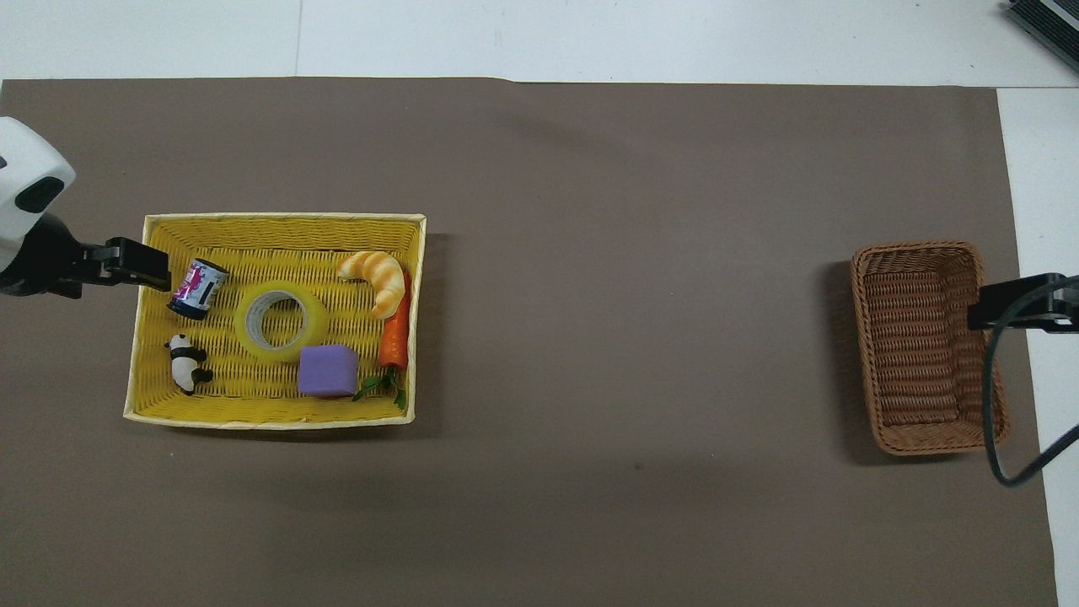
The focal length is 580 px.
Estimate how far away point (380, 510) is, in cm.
83.3
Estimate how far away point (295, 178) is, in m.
0.897
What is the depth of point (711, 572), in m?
0.829
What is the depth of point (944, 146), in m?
0.924
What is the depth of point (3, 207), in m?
0.407
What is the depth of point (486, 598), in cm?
82.0
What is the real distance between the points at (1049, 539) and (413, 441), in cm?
93.9
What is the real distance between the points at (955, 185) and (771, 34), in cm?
37.7
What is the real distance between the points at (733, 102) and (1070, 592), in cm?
86.9
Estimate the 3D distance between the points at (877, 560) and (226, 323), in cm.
101.2
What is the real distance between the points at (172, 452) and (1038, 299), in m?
0.995
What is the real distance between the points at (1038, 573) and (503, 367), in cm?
82.6
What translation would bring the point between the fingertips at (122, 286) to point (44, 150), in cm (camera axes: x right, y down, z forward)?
6.8, -9.5, -17.4
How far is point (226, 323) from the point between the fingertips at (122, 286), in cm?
26.2
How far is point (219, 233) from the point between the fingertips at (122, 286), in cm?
26.4
